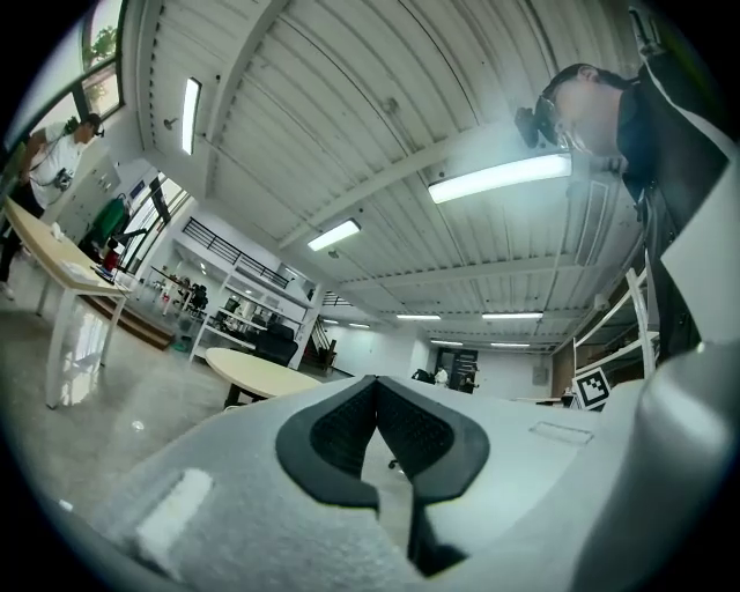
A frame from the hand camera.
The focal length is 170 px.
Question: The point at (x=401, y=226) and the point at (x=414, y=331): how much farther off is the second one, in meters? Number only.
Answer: 2.98

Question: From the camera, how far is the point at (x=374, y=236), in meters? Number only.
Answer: 2.71

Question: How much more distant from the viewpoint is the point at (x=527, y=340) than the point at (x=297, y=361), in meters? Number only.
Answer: 0.55

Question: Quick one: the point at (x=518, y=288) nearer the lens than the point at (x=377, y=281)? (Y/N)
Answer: Y

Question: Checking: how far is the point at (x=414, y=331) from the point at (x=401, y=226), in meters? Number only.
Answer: 3.81

